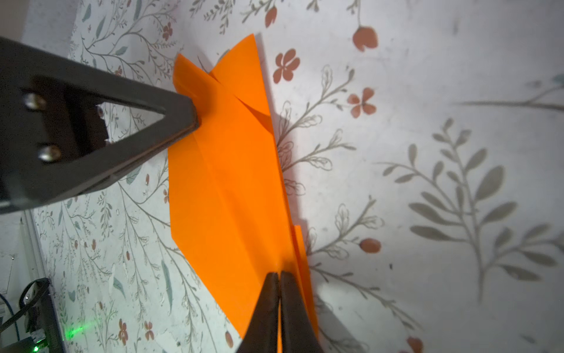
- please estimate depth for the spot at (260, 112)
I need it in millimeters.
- Its depth is about 107 mm.
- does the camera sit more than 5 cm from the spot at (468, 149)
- yes
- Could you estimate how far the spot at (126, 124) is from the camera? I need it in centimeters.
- 19.4 cm or so.
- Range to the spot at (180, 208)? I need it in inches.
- That's 5.6 in.
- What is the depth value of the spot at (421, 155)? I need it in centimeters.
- About 7.3 cm from the camera.
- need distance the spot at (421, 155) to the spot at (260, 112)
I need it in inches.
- Somewhere around 3.0 in.
